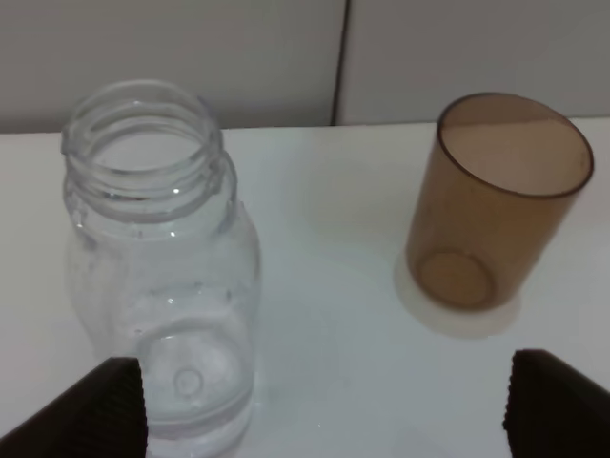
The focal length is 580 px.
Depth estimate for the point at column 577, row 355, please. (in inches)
approx. 11.9 in
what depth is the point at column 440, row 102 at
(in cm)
approx. 44.7 cm
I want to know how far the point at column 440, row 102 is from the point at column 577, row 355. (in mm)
approx. 221 mm
